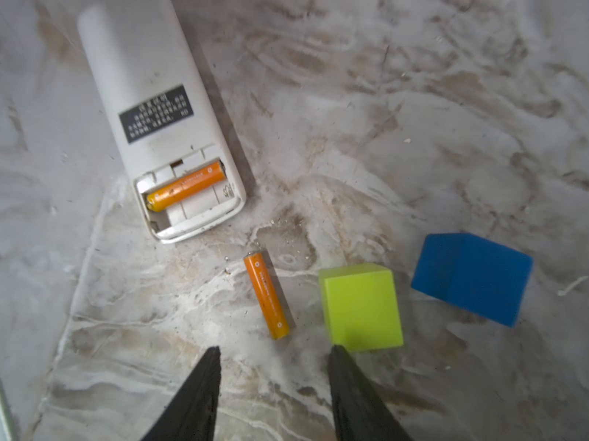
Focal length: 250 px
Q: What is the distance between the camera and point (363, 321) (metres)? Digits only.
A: 0.109
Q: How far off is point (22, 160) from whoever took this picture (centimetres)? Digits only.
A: 13.8
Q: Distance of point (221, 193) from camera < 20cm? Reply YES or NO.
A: YES.
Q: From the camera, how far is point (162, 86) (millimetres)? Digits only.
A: 125
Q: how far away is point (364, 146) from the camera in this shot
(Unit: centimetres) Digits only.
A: 14.4
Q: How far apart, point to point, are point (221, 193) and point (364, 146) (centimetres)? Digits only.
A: 8.4
